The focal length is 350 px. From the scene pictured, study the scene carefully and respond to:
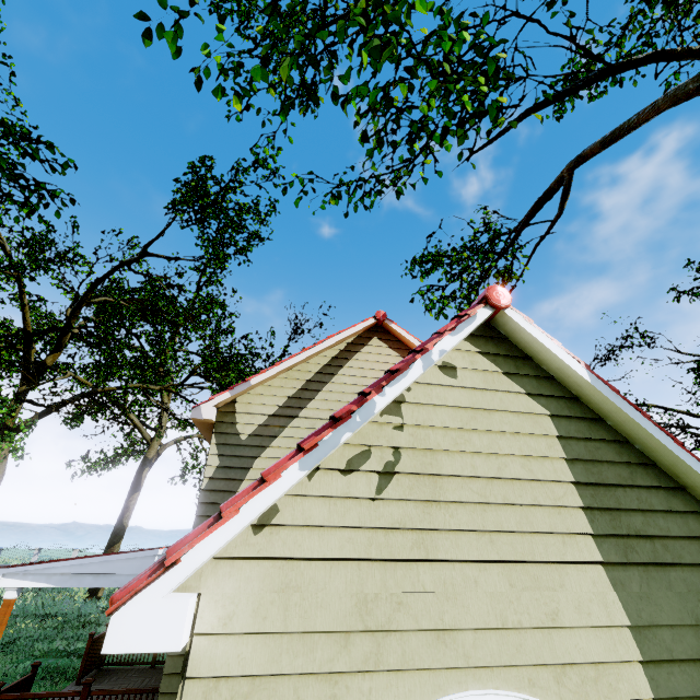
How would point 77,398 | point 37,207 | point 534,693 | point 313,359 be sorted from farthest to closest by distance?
point 77,398, point 313,359, point 37,207, point 534,693

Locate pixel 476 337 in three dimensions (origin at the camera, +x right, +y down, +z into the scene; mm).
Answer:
(1624, -162, 4500)

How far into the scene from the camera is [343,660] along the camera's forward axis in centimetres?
274

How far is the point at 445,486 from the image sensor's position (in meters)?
3.54

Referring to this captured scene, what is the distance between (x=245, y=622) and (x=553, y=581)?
2810mm

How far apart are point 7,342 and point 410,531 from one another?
2597cm

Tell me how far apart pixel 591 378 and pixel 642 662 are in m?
2.67

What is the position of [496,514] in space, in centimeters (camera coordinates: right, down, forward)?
(146, 165, 351)

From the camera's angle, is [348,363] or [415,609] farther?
[348,363]

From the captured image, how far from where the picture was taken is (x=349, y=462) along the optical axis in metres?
3.47

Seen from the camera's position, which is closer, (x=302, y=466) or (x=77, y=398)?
(x=302, y=466)

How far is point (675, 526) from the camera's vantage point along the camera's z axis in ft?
12.5

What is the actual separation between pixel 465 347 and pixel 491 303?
627mm

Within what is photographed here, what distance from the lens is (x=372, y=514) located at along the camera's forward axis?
10.8 feet

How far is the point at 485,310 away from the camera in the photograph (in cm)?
434

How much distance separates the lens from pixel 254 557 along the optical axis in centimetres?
297

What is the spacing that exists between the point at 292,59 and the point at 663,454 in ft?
21.2

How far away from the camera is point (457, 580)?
3168 mm

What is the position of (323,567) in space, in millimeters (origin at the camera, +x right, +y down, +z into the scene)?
(-231, 1875, 3023)

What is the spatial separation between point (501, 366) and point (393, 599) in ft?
9.18

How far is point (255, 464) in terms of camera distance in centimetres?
795

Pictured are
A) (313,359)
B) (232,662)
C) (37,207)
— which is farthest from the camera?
(313,359)
